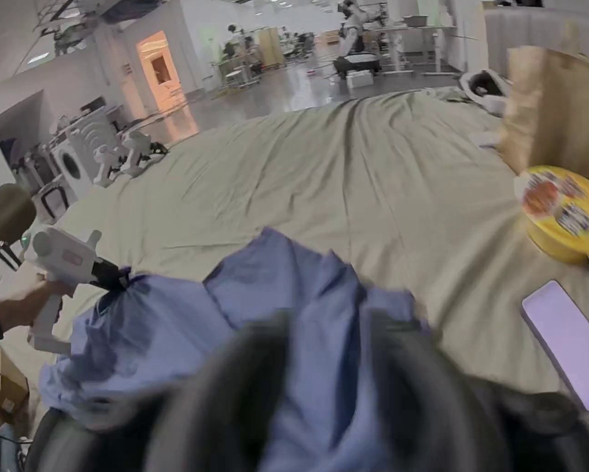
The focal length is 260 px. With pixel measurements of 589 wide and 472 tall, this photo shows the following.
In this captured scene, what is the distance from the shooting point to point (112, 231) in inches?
25.21

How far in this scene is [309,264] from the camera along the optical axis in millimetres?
376

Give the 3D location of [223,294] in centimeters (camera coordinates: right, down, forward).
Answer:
(-10.7, 8.8, 38.1)

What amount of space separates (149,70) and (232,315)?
8.157 m

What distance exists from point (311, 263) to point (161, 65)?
8.046 metres

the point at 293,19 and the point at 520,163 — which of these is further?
the point at 293,19

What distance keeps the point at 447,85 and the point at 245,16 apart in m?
5.984

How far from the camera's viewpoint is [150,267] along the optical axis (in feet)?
1.555

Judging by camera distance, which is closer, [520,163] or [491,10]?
[520,163]

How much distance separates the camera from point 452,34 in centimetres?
241.5

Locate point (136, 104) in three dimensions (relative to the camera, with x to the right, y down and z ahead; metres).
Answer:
(-4.726, -3.588, 6.084)

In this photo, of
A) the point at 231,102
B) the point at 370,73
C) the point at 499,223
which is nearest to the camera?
the point at 499,223

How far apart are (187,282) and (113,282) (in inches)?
6.24

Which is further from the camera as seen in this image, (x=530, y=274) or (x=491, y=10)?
(x=491, y=10)

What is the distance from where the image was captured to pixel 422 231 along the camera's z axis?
14.29 inches

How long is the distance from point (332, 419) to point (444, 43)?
4.682 meters

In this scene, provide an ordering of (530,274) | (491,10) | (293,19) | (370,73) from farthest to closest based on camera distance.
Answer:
1. (293,19)
2. (370,73)
3. (491,10)
4. (530,274)

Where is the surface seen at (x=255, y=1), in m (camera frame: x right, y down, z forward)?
(-1.309, -6.190, 5.065)

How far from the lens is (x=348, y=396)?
0.228 m

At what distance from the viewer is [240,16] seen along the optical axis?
5.306m

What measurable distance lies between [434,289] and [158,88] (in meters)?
8.161

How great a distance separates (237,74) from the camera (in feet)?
16.435

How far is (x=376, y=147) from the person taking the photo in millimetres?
586
